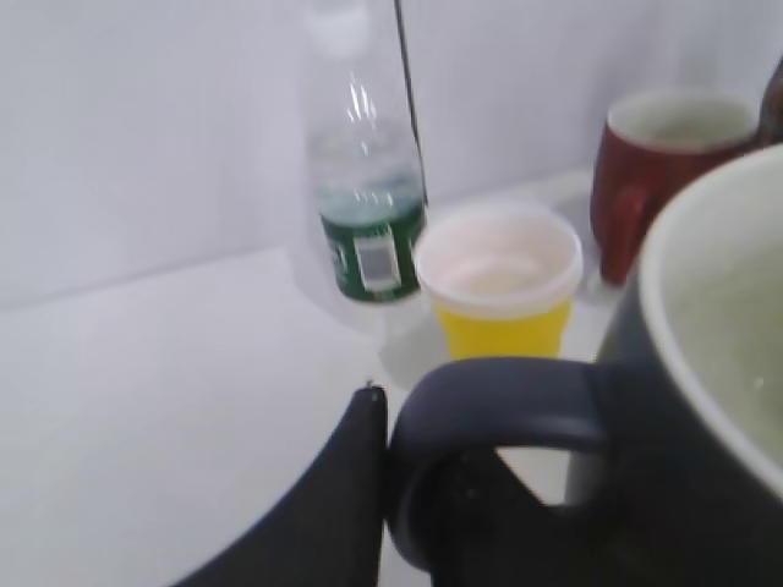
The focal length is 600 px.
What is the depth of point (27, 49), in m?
0.34
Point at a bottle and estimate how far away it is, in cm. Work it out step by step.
Pixel: (362, 152)
Opposite edges: (309, 157), (416, 144)
Size in pixels = √((416 − 309)² + (157 − 144)²) = 108 px
Physical size ≈ 5.6 cm
Distance from the camera = focal length × physical size / size in pixels = 600 × 5.6 / 108 = 31.1 cm
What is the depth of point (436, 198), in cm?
46.1
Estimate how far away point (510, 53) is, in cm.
41.2
